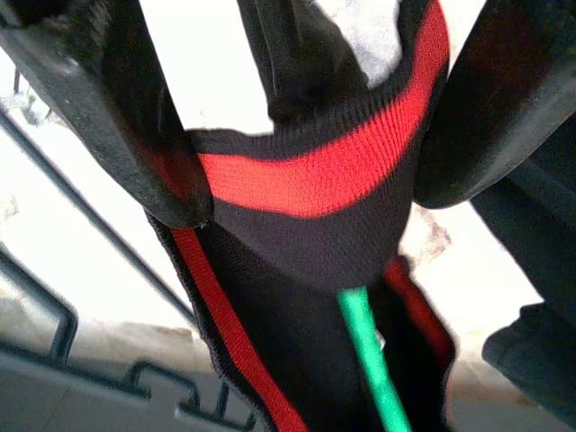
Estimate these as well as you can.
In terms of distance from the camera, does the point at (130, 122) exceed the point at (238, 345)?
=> No
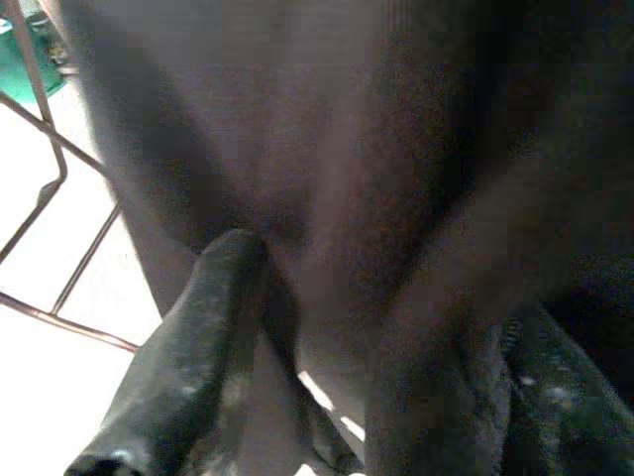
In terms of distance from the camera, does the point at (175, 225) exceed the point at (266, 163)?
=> Yes
